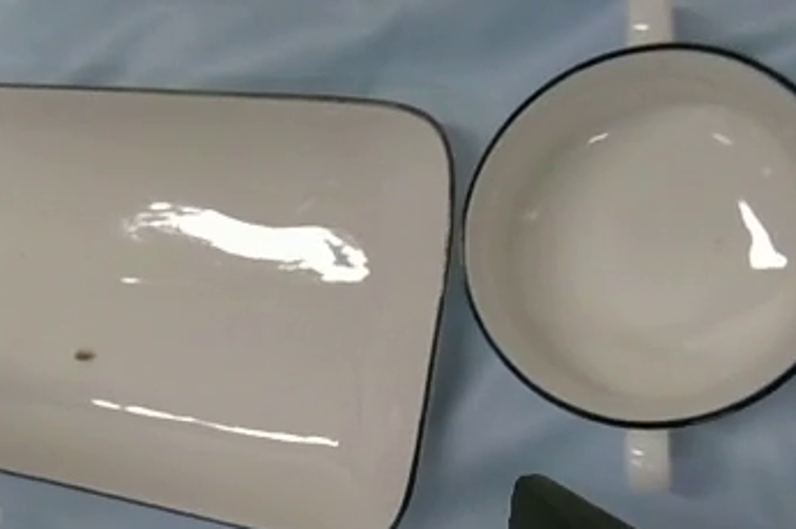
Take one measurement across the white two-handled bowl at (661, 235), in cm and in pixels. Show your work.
Actual size ~ 10.5 cm
Opposite edges: (568, 72), (754, 398)
Apparent size = sqrt((754 - 568)**2 + (398 - 72)**2) = 375 px
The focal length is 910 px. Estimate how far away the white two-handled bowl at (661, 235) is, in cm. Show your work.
Distance from the camera = focal length * actual size / apparent size = 910 * 10.5 / 375 = 25.5 cm
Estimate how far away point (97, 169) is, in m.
0.355
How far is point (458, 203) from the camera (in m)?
0.301
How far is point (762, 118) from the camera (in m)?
0.247
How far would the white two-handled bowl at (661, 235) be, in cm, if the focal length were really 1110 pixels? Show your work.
Distance from the camera = focal length * actual size / apparent size = 1110 * 10.5 / 375 = 31.1 cm
